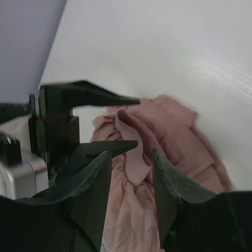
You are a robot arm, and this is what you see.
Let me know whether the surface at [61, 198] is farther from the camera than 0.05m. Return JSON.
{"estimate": true}

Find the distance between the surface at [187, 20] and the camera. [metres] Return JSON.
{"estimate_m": 0.347}

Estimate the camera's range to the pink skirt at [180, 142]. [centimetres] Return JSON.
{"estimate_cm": 32.2}

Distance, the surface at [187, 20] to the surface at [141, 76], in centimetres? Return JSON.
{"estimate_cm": 12.9}

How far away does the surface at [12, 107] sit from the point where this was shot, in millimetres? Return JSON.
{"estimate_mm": 216}

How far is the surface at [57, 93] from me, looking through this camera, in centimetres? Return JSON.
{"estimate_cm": 18.7}

